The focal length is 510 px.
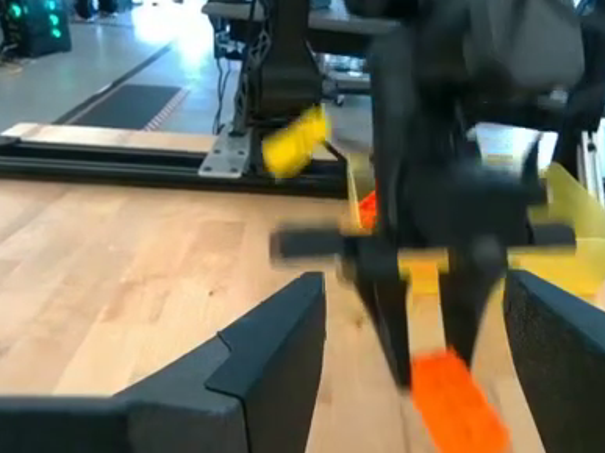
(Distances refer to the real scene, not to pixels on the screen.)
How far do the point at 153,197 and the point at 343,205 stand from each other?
0.214m

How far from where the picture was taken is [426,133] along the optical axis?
0.850ft

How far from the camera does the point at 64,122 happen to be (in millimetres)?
3001

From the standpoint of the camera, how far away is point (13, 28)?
4067 millimetres

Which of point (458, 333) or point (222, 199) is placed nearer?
point (458, 333)

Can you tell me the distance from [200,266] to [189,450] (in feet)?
1.462

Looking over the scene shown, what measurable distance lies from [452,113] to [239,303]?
0.842ft

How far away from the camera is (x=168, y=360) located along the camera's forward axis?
38.5 cm

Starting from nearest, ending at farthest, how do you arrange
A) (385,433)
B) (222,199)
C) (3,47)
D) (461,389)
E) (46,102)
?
(461,389), (385,433), (222,199), (46,102), (3,47)

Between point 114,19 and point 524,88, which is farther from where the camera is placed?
point 114,19

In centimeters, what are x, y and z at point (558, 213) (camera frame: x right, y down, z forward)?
(29.2, -1.5, 54.4)

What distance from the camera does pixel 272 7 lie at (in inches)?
20.28

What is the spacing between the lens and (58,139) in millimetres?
702

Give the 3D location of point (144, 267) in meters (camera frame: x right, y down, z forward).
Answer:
(-0.141, 0.037, 0.483)

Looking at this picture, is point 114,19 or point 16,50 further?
point 114,19

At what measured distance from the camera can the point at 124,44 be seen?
15.383 feet

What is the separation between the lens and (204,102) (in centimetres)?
342.5

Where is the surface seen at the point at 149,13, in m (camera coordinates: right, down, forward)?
(-1.609, -2.275, 5.556)

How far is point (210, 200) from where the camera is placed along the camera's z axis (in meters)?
0.596

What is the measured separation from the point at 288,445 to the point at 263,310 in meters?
0.022

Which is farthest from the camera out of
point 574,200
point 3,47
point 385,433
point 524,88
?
point 3,47

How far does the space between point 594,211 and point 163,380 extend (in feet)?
1.698

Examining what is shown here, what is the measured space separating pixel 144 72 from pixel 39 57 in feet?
2.969
